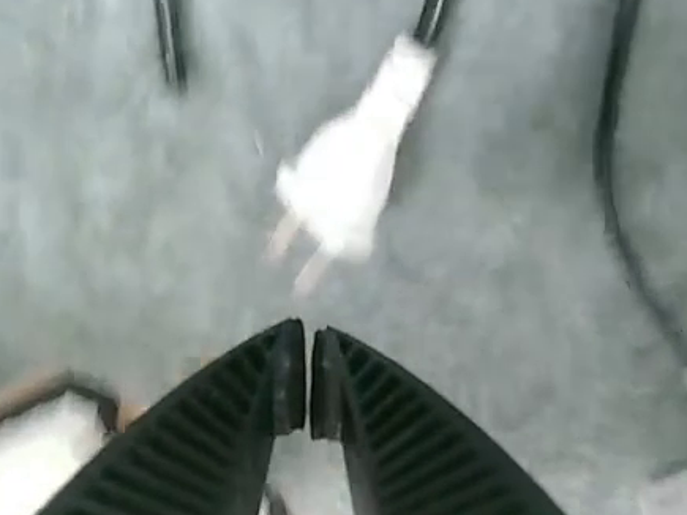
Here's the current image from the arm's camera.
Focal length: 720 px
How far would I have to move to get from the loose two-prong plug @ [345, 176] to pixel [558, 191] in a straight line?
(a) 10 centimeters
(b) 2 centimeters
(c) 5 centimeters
(c)
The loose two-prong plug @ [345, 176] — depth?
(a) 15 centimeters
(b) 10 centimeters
(a)
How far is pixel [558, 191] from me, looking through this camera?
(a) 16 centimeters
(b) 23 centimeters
(a)
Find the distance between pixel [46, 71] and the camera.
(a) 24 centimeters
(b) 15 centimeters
(b)
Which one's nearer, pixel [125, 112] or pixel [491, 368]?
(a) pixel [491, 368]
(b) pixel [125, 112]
(b)
